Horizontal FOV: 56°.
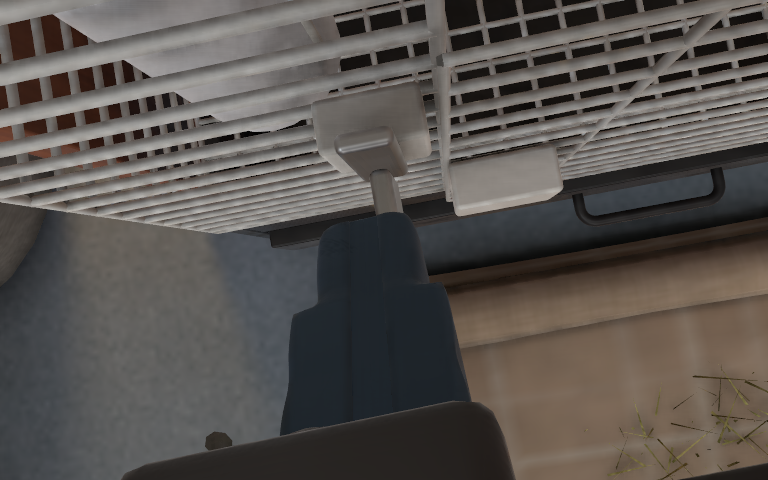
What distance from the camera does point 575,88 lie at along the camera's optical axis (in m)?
0.18

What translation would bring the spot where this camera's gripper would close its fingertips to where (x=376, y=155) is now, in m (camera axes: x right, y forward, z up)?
(-0.001, 0.013, 0.027)

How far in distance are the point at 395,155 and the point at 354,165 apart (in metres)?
0.01

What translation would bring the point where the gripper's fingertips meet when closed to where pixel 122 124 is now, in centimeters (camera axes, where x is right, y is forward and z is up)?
(-6.2, 1.4, 3.5)

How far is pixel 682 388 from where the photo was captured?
1.806 feet

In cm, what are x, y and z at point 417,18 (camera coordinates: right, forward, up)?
(2.7, 57.8, 17.9)

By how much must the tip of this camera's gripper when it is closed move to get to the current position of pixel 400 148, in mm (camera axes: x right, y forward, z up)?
(6, 26, 30)

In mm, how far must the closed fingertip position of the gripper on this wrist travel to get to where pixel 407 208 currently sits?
350

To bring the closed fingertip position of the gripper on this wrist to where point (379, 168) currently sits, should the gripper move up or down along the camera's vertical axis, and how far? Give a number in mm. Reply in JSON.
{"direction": "up", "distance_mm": 26}

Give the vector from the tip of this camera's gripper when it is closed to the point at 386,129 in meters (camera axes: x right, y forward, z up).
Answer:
(0.002, 0.003, 0.032)

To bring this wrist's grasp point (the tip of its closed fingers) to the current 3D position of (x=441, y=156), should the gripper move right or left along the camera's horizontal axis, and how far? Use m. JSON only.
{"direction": "right", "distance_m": 0.026}

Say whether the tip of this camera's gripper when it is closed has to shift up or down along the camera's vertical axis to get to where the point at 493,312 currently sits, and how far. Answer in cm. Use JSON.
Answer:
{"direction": "down", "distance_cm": 4.9}

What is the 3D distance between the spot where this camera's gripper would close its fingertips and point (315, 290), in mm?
489

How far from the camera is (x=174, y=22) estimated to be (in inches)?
5.46

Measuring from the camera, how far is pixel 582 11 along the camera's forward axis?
0.56 meters

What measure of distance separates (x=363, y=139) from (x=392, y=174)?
0.152 ft

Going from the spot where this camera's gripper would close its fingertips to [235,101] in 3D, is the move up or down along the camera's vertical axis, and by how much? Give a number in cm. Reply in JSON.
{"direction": "up", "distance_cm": 4.0}

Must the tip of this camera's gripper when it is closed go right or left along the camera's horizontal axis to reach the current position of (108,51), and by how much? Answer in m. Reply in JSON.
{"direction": "left", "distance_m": 0.047}

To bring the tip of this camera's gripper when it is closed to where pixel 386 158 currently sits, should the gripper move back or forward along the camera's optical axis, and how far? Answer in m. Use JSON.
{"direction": "forward", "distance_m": 0.020}
